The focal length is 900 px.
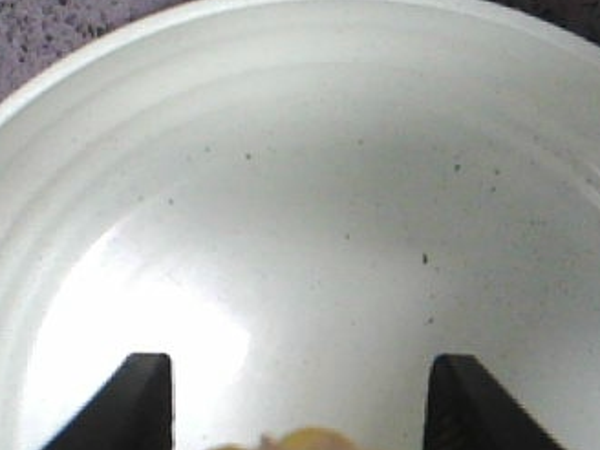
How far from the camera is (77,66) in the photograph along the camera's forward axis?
17.1 centimetres

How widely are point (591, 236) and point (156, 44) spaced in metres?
0.10

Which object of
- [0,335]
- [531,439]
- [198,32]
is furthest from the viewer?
[0,335]

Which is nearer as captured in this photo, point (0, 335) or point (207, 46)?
point (207, 46)

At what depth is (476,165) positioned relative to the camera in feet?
0.61

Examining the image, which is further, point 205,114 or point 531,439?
point 205,114

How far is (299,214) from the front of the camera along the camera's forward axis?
193mm

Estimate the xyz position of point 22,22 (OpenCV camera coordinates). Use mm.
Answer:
(-60, -44, 197)

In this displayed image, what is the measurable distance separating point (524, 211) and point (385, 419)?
55mm

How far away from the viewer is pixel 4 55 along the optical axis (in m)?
0.20

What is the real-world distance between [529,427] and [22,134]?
117mm

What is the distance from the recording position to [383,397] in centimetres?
20.0

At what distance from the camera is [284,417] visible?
201 mm

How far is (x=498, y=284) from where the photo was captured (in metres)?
0.19

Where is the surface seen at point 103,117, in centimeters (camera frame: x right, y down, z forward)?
(-3.9, -2.1, 18.0)

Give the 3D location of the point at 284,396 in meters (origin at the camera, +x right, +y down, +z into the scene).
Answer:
(-0.003, 0.038, 0.200)

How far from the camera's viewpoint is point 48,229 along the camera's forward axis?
0.19m

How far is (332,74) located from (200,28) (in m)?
0.03

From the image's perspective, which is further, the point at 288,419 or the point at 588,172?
the point at 288,419

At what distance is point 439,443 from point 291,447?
33 millimetres

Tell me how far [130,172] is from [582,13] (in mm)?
102

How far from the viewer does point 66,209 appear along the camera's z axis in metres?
0.19

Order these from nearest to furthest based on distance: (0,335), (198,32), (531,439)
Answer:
(531,439) < (198,32) < (0,335)
